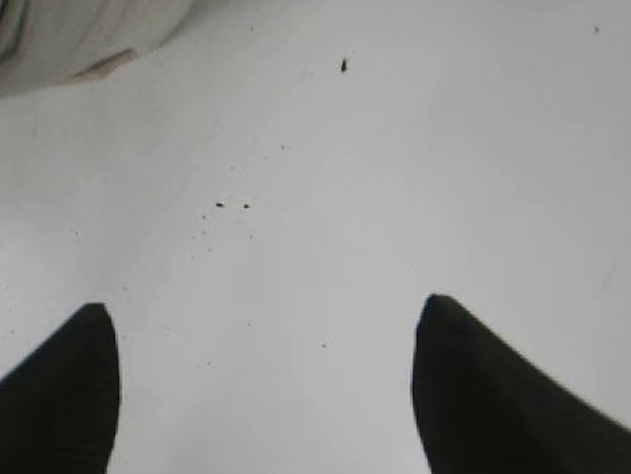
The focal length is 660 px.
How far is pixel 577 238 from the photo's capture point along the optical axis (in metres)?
0.274

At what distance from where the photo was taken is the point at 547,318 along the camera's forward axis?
289 millimetres

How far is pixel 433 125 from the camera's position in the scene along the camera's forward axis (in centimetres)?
26.5

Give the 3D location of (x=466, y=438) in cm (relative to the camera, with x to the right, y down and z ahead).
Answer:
(2.1, 2.9, 9.8)

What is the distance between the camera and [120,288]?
313mm

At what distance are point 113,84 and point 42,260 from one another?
95 millimetres

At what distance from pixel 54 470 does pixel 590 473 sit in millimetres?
66

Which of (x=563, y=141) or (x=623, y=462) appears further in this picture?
(x=563, y=141)

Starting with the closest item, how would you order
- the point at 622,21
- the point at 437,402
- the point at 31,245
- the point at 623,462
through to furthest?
the point at 623,462, the point at 437,402, the point at 622,21, the point at 31,245

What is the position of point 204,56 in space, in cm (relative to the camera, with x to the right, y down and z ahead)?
(-4.5, -7.3, 26.6)

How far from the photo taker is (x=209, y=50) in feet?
0.871

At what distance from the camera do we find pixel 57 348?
97mm

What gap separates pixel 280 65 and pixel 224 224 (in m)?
0.074

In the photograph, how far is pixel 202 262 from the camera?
0.302 meters

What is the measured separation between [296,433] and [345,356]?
0.169 feet

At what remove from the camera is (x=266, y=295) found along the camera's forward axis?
0.303 m

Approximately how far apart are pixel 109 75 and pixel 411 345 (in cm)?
17.6

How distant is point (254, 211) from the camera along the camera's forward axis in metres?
0.289

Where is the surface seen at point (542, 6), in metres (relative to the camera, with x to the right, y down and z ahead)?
(0.081, -0.083, 0.244)

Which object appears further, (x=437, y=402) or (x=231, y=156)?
(x=231, y=156)

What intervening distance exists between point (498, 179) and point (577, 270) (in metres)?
0.050

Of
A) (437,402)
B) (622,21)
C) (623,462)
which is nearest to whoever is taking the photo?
(623,462)

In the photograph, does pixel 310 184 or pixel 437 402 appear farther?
pixel 310 184
